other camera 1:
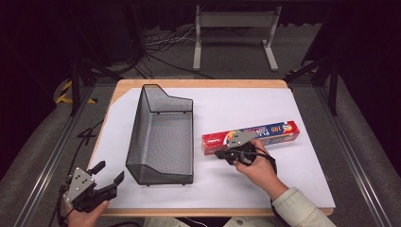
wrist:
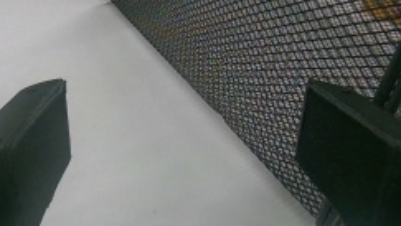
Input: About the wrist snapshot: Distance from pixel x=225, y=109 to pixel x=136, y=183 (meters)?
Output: 0.080
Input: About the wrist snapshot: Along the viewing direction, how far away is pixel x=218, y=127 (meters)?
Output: 0.232
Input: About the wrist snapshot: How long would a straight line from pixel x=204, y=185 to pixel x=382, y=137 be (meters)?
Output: 0.126
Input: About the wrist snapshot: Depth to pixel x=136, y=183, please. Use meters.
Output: 0.196
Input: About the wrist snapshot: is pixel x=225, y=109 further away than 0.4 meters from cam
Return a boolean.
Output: false
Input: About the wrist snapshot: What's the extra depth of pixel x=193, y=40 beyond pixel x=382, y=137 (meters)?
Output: 0.225
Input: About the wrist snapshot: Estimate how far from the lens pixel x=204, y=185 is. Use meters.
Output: 0.197
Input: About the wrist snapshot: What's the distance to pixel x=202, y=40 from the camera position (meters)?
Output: 0.307
